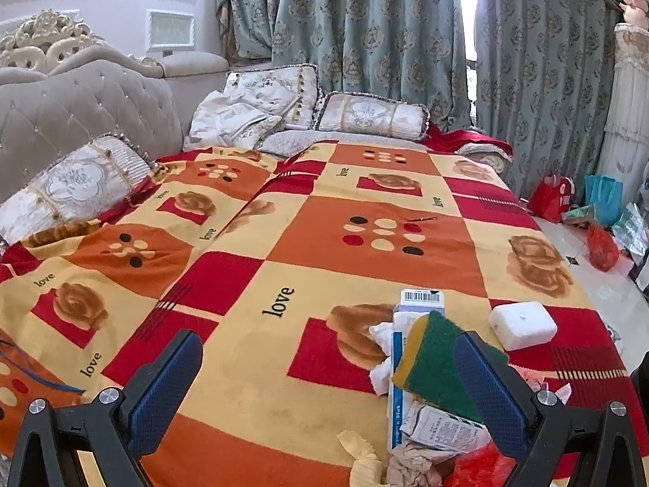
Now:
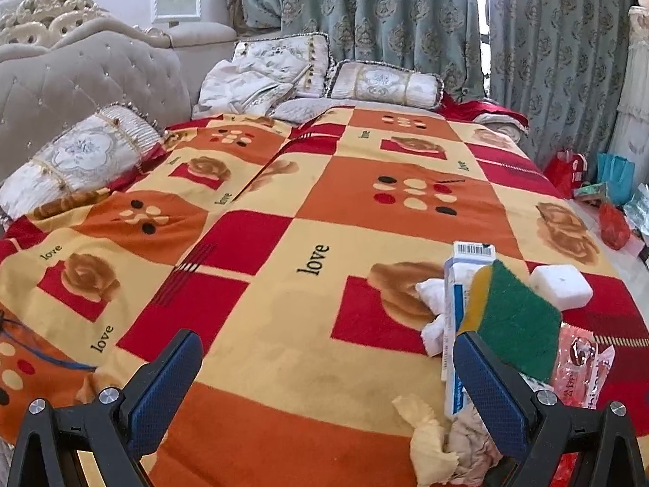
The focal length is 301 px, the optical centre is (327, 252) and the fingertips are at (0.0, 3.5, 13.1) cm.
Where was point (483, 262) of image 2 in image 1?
[428, 309]
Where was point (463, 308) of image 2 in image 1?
[400, 354]
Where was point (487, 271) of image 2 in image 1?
[425, 321]
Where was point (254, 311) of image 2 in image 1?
[221, 350]
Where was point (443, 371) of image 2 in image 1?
[388, 409]
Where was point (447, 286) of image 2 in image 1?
[392, 331]
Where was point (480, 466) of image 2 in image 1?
out of view
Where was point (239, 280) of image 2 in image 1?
[210, 320]
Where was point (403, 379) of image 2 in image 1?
[351, 416]
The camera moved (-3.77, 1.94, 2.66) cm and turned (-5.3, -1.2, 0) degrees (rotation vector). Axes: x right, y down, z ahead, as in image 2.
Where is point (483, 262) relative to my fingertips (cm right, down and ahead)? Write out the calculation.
Match in image 1: (428, 309)
Lens distortion: too large to triangulate
Depth by eye ~ 24.3 cm
Right of the camera ~ 13.9 cm
Down from the camera ~ 0.9 cm
From the fingertips = (right, down, depth) - fingertips = (13.9, 0.9, 24.3) - (0.0, 3.5, 13.1) = (13.9, -2.6, 11.2) cm
Between the fingers? no
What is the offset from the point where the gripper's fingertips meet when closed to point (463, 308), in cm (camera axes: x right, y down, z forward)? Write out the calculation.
Match in image 1: (400, 354)
Lens distortion: too large to triangulate
Depth by eye ~ 20.8 cm
Right of the camera ~ 10.2 cm
Down from the camera ~ 4.3 cm
From the fingertips = (right, down, depth) - fingertips = (10.2, 4.3, 20.8) - (0.0, 3.5, 13.1) = (10.2, 0.8, 7.7) cm
Between the fingers? no
